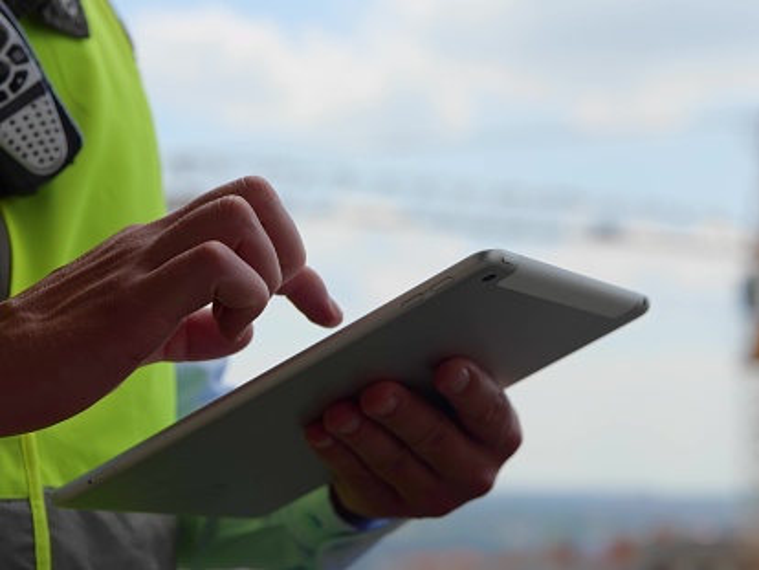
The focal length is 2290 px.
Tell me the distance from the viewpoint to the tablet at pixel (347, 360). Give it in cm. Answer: 90.5 centimeters
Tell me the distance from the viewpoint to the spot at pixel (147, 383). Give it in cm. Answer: 107.6 centimeters
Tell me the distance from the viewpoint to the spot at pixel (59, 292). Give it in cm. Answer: 81.0 centimeters
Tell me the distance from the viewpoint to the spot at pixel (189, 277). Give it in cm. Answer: 78.9 centimeters
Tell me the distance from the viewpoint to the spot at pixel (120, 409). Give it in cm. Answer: 105.8 centimeters
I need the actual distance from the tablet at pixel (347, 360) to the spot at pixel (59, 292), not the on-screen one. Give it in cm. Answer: 13.8 centimeters
